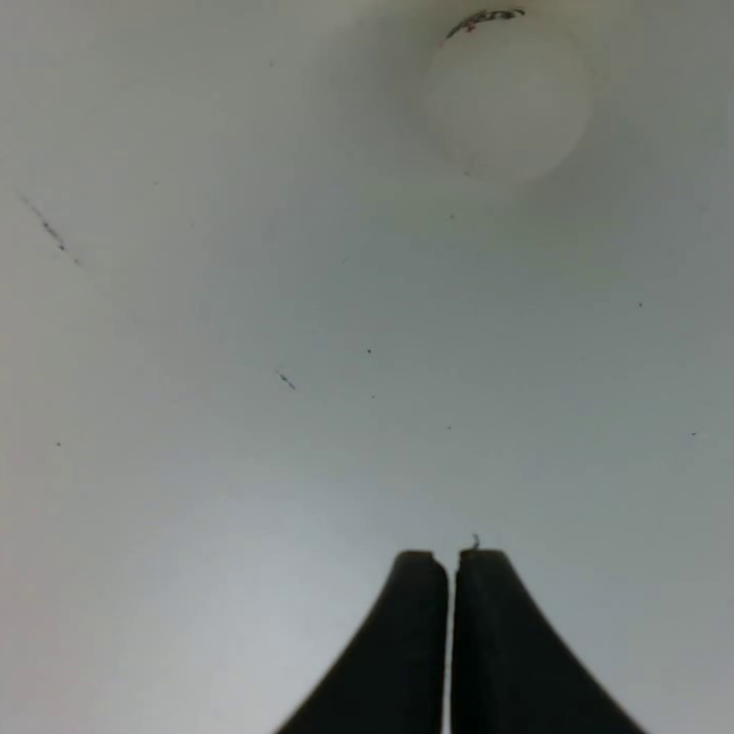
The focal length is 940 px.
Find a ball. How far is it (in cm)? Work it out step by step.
Position in the image: (508, 76)
Edges: (426, 101), (589, 92)
Apparent size = sqrt((589 - 426)^2 + (101 - 92)^2) = 163 px
Physical size ≈ 3.8 cm
Distance = focal length * physical size / apparent size = 940 * 3.8 / 163 = 21.9 cm
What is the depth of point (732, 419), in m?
0.254
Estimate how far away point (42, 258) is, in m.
0.241
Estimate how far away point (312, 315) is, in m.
0.246
